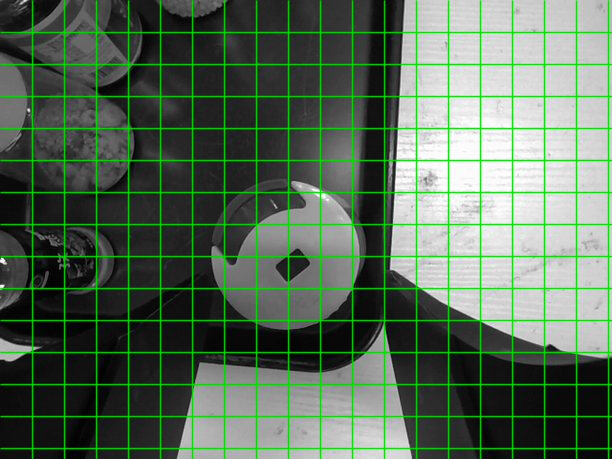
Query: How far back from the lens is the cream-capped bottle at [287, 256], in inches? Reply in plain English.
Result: Approximately 4.6 in.
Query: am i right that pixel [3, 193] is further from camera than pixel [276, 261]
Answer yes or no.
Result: Yes.
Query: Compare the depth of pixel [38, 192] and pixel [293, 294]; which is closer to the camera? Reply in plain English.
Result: Pixel [293, 294].
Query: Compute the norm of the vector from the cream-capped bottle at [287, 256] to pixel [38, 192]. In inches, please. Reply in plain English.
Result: Close to 8.2 in.
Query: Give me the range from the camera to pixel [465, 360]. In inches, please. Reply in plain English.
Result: Depth: 2.8 in.
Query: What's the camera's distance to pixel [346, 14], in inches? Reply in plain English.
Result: 8.7 in or so.
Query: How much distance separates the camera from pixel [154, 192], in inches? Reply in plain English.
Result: Maybe 9.1 in.
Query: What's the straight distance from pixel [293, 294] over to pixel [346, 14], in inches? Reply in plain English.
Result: approx 7.2 in
